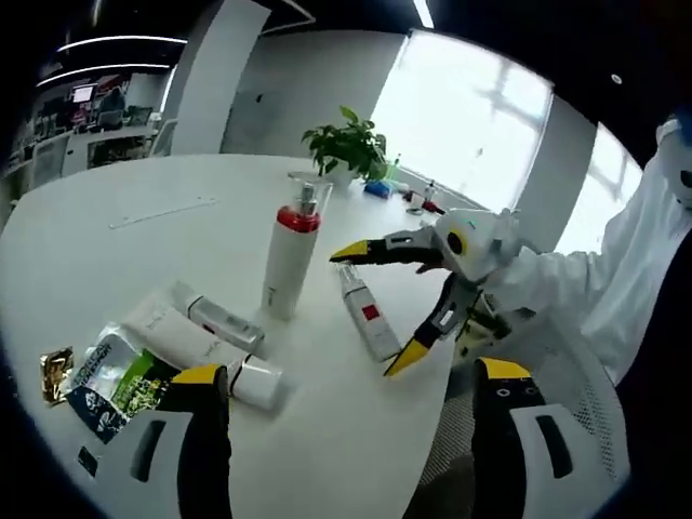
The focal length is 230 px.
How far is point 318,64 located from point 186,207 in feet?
9.888

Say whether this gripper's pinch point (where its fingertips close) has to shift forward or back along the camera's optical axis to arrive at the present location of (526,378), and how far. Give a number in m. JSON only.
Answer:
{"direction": "back", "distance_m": 0.056}

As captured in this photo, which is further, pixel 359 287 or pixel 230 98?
pixel 230 98

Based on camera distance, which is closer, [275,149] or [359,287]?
[359,287]

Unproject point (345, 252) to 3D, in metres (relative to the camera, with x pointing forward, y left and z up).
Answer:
(0.275, 0.006, 0.008)

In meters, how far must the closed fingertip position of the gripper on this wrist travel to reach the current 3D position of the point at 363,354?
0.154

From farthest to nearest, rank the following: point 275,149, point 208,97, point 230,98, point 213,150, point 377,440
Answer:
point 275,149 > point 213,150 > point 230,98 > point 208,97 > point 377,440

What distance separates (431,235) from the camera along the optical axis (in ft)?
0.868

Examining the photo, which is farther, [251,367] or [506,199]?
[506,199]

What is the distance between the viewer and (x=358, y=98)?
2.177m

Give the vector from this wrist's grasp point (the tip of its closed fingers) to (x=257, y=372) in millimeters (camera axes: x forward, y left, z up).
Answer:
(43, 76, -46)

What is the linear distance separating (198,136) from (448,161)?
115.58 inches

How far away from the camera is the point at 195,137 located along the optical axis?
2019 mm

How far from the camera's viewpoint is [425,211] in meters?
1.291

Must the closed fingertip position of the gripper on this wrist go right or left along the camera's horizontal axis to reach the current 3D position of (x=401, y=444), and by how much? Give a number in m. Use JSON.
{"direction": "right", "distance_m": 0.053}

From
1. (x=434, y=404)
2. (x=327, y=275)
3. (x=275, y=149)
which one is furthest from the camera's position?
(x=275, y=149)

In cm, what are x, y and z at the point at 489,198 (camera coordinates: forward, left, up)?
(199.9, -144.5, 63.3)

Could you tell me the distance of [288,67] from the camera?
90.85 inches

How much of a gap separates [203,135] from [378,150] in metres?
2.572

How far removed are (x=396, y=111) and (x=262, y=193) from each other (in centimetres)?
220.7

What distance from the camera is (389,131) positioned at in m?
2.223

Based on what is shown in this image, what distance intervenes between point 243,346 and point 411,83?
2.783 m

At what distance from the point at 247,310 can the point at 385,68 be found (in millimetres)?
2861

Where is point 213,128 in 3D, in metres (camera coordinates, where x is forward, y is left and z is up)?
(2.168, 1.736, 1.667)

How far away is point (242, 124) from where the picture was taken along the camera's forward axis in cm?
284.6

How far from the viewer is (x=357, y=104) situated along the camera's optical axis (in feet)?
7.241

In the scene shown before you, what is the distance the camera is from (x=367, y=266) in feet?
1.495
